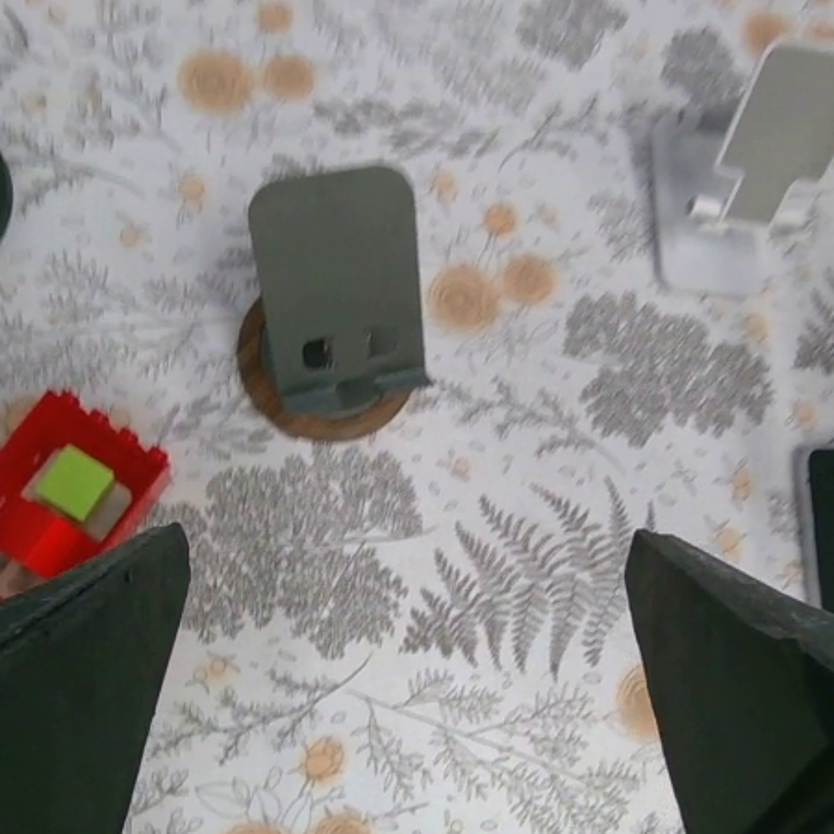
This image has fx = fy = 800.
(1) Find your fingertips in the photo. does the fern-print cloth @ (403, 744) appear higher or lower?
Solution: Lower
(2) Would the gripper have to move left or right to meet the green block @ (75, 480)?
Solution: Left
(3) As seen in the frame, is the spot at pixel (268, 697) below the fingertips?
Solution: Yes
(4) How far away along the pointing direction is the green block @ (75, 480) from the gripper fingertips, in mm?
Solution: 137 millimeters
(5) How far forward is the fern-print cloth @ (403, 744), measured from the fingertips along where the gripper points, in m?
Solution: 0.059 meters
